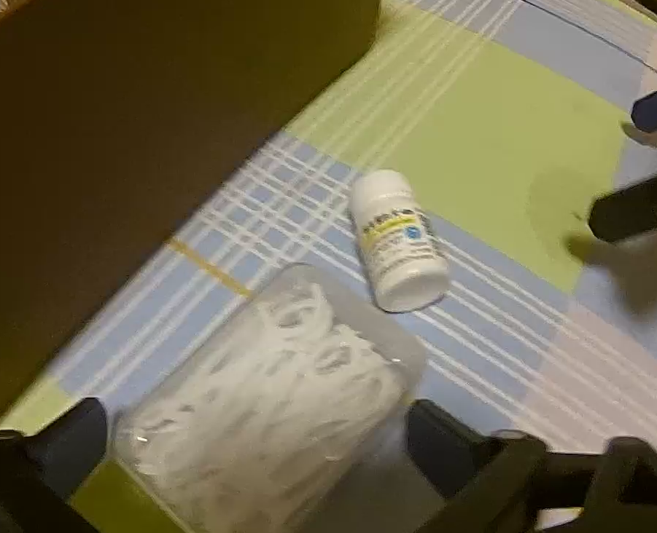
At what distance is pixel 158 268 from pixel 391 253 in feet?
0.29

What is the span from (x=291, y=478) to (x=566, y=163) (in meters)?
0.20

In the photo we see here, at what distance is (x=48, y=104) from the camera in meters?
0.12

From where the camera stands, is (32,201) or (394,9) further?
(394,9)

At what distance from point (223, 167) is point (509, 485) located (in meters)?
0.17

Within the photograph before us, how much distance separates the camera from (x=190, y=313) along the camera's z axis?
19.3cm

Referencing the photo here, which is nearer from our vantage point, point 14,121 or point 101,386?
point 14,121

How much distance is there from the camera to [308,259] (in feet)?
0.69

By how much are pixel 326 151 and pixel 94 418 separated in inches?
6.45

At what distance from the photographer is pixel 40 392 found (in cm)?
17.1

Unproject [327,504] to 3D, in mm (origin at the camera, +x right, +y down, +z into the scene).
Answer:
(1, 75, 160)

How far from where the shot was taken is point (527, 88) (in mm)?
285

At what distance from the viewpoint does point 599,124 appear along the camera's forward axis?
275 millimetres

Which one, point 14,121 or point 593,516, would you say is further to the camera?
point 14,121

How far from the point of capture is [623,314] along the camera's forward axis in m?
0.21

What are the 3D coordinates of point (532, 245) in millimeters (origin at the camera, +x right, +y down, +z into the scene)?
(88, -9, 223)

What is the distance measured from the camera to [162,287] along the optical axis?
0.20 metres

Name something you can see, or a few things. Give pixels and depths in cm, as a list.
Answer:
- bench (488, 117): 26.6 cm
- pill bottle (397, 242): 18.7 cm
